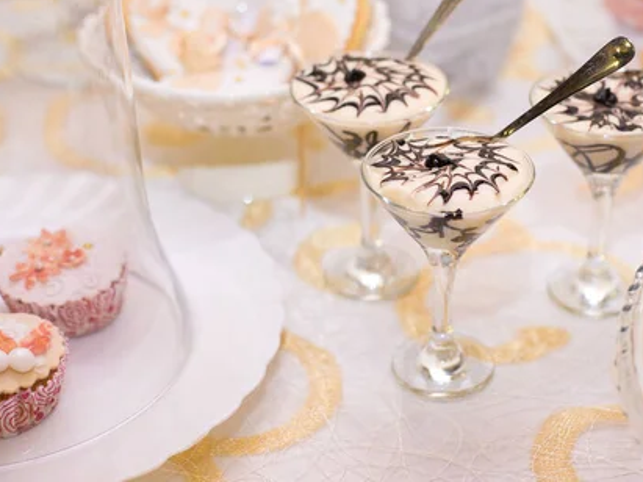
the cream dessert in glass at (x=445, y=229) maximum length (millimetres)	124
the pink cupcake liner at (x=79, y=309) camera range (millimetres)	815
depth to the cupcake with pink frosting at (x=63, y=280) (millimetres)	825
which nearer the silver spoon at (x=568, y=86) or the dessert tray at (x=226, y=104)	silver spoon
